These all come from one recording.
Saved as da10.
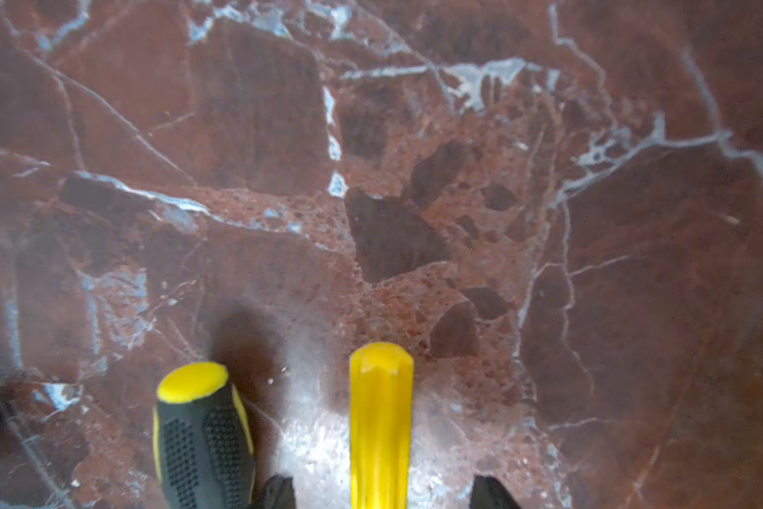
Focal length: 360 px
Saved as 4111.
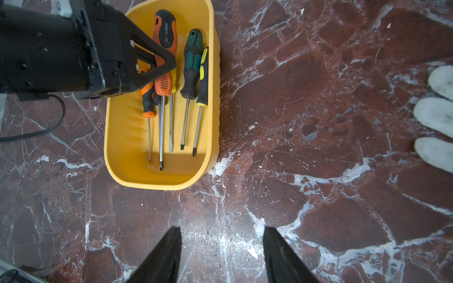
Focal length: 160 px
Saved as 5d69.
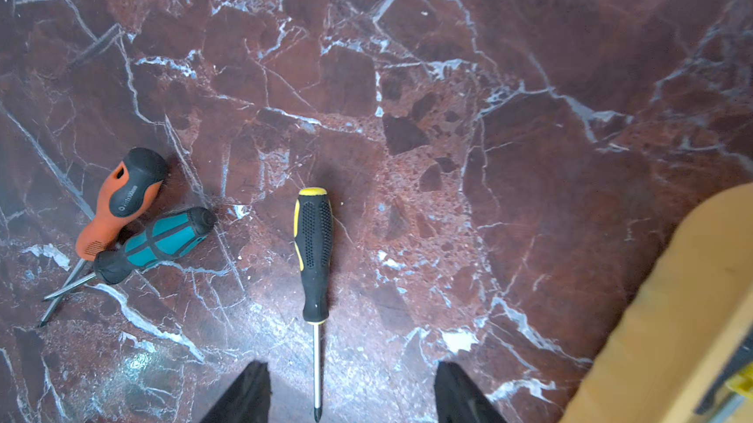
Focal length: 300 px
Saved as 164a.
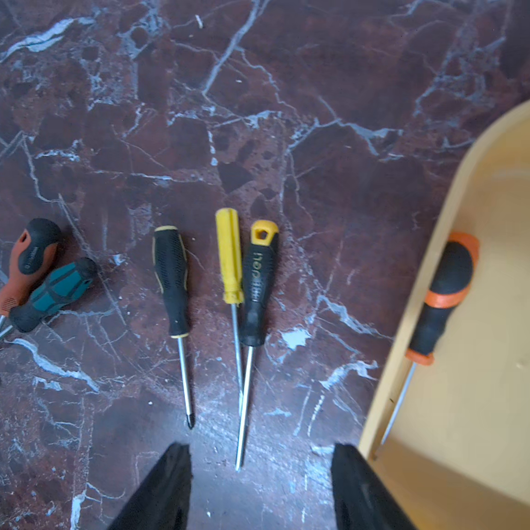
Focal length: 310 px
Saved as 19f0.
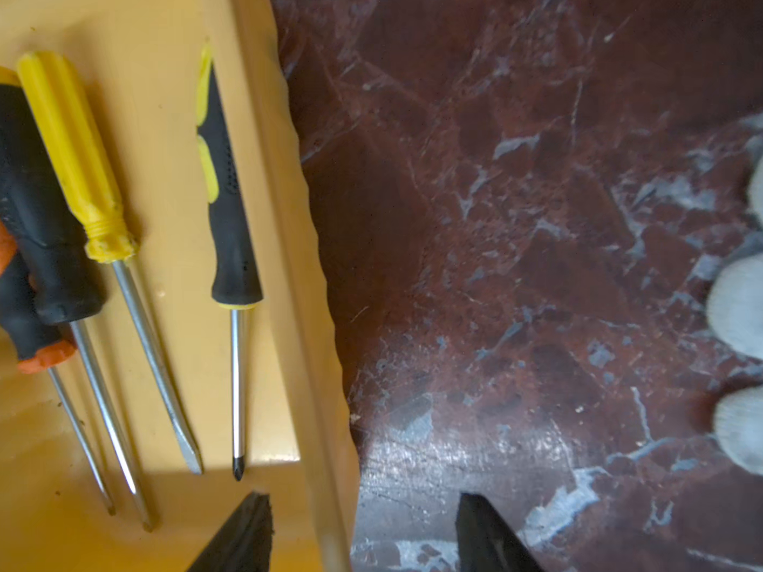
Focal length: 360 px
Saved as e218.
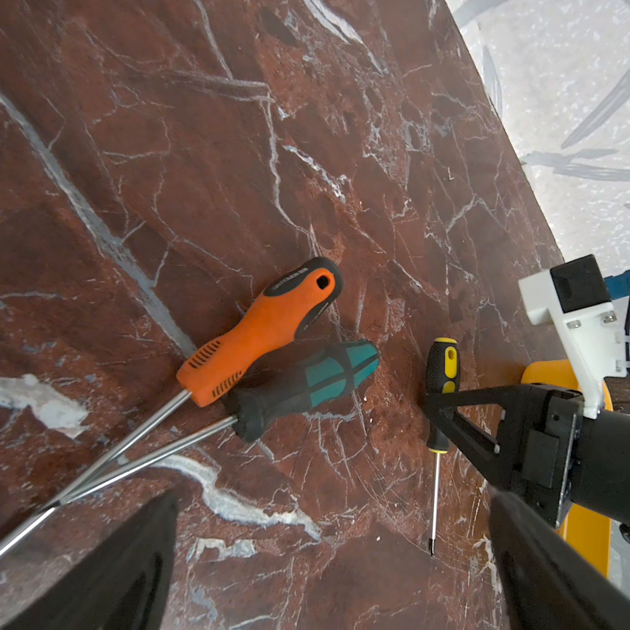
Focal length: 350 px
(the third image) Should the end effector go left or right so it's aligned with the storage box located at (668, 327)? right
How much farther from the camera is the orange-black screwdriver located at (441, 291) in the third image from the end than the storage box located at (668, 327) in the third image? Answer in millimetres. 55
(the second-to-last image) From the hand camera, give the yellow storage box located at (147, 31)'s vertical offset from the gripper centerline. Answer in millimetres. up: 111
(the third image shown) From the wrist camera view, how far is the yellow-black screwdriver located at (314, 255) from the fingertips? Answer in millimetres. 95
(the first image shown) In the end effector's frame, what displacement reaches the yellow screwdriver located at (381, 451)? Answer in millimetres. left: 1, then up: 6, then forward: 6
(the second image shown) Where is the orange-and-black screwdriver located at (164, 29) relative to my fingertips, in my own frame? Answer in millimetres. left: 75, then up: 117, then forward: 178
